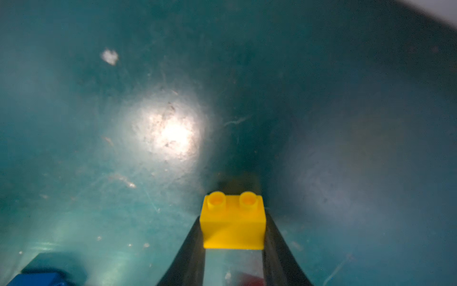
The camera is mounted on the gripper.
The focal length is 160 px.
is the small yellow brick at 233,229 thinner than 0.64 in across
No

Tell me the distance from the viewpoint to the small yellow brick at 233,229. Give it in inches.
About 3.1 in

